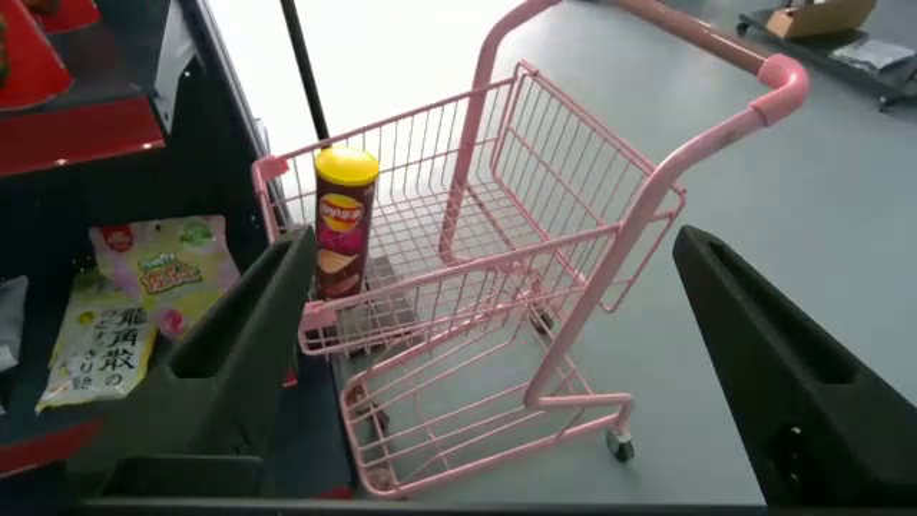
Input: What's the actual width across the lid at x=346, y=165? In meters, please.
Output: Something like 0.066 meters.
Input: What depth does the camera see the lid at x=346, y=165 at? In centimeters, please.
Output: It's about 50.5 centimeters away.
